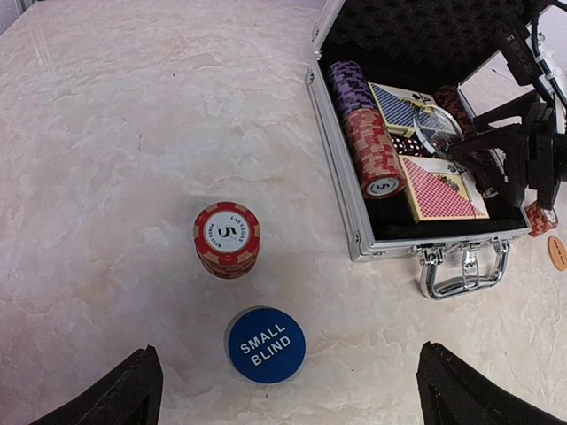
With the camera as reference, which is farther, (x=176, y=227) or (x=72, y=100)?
(x=72, y=100)

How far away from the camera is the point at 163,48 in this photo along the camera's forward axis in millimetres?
301

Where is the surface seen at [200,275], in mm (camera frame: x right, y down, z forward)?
(-55, 41, 198)

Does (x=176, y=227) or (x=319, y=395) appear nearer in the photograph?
(x=319, y=395)

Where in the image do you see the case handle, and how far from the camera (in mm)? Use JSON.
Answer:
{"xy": [460, 268], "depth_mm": 242}

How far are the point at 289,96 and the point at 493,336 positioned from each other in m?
0.302

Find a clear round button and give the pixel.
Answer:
(434, 130)

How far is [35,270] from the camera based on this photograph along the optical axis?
16.8 centimetres

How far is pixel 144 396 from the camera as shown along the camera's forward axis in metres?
0.081

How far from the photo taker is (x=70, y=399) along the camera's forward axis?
138 mm

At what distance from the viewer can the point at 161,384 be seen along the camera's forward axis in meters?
0.095

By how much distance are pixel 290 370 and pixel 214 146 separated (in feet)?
0.589

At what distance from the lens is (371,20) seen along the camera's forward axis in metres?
0.260

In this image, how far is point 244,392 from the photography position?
169 mm

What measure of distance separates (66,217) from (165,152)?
0.307 ft

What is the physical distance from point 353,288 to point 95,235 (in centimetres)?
18.8

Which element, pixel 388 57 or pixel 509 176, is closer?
pixel 509 176

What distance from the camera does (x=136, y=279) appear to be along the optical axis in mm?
187

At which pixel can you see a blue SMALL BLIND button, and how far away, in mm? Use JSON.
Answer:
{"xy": [266, 345], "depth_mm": 183}

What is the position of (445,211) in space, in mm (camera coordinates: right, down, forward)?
(135, -1, 240)

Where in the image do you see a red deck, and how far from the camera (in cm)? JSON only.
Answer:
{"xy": [439, 186], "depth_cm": 25.2}
